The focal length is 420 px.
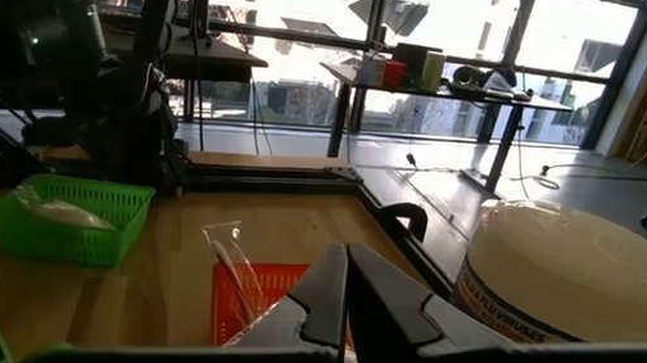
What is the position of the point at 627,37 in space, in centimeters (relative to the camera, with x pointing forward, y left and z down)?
(445.8, -321.2, -152.2)

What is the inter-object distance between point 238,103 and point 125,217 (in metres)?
3.065

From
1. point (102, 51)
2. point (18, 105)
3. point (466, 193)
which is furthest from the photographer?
point (466, 193)

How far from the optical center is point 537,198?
3.271 m

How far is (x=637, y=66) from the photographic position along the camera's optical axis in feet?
14.874

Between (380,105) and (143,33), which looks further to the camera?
(380,105)

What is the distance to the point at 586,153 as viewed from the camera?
483.4 centimetres

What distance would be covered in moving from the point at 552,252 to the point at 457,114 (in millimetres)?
4082

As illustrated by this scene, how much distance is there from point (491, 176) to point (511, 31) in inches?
63.81

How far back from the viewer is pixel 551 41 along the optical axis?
165.24 inches

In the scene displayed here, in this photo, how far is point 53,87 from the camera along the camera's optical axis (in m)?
0.858

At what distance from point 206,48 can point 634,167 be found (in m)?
5.194

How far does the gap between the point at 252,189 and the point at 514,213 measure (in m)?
0.514

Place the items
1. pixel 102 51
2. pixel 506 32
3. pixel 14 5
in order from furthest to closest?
pixel 506 32 → pixel 102 51 → pixel 14 5

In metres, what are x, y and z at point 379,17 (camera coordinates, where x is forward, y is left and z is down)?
(3.565, -0.475, -1.405)

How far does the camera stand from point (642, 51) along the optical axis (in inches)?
176.48

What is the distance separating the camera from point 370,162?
11.246ft

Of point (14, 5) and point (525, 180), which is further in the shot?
point (525, 180)

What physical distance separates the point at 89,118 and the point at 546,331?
0.476 meters

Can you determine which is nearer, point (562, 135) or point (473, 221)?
point (473, 221)

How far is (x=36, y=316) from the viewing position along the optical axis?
37.5 cm

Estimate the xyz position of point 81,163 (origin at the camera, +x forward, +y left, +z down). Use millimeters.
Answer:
(648, 388, -29)

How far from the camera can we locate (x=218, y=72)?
1.066 metres
